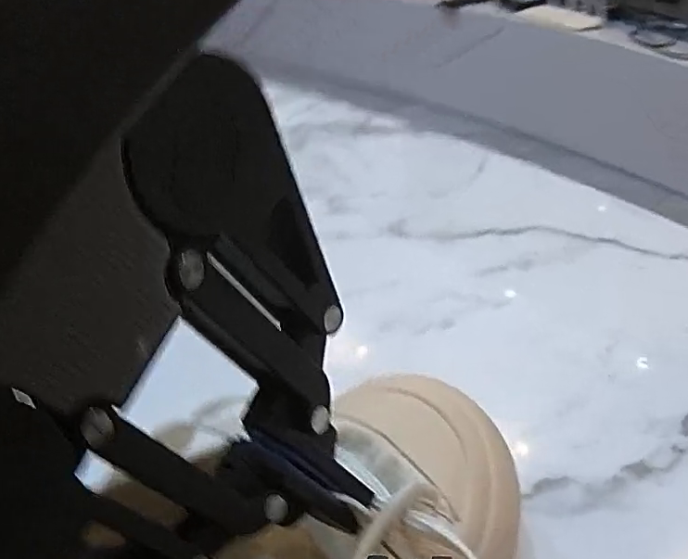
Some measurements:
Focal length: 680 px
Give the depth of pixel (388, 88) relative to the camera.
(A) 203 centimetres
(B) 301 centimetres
(A)
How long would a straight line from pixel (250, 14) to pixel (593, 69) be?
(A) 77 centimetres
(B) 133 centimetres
(B)
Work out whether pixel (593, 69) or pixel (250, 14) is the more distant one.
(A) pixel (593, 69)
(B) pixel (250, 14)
(B)
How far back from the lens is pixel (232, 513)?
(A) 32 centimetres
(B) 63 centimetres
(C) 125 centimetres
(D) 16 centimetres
(D)
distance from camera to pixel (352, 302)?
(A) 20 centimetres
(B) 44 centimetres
(B)
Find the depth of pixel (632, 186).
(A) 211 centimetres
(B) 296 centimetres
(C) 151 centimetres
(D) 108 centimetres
(C)
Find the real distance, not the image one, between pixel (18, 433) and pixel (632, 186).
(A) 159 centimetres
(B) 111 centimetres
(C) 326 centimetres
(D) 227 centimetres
(A)
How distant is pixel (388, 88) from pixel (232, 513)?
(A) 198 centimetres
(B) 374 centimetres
(A)
